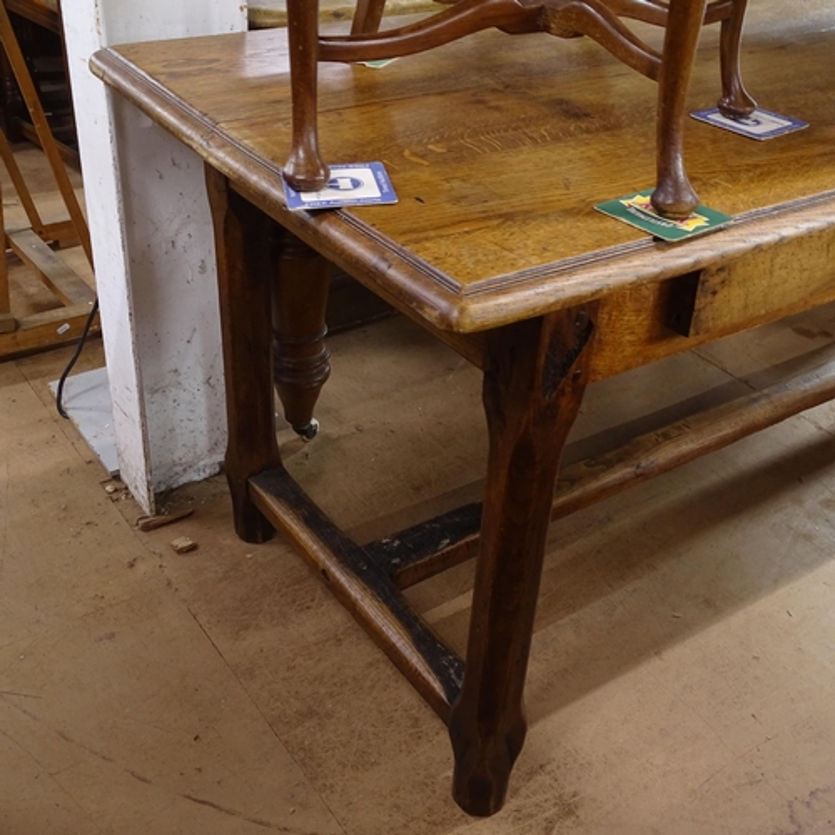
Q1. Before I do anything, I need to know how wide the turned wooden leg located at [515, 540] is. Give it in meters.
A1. roughly 0.074 meters

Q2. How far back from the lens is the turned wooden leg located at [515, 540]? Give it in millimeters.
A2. roughly 1909 millimeters

